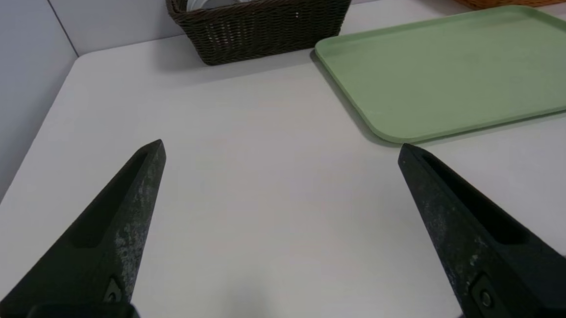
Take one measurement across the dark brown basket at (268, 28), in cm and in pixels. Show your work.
Actual span ~ 25.6 cm
Opposite edges: (176, 23), (342, 23)
Apparent span = 342 - 176 = 166 px
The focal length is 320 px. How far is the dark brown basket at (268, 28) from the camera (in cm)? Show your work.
Distance from the camera = focal length * actual span / apparent span = 320 * 25.6 / 166 = 49.3 cm
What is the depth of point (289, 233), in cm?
27.8
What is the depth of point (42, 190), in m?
0.354
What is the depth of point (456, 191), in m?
0.095
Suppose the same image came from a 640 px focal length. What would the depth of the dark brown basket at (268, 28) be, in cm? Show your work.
Distance from the camera = focal length * actual span / apparent span = 640 * 25.6 / 166 = 98.7 cm
